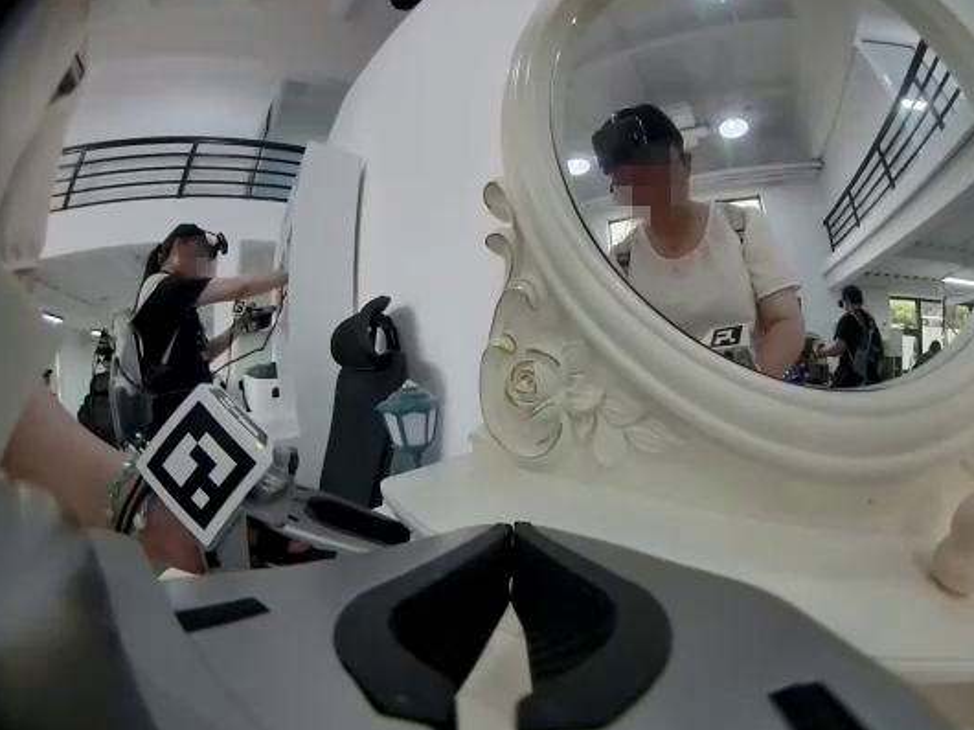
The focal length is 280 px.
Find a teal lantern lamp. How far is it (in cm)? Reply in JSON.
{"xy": [410, 414], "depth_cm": 31.8}
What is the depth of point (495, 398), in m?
0.310
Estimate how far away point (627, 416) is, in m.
0.223
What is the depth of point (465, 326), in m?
0.495
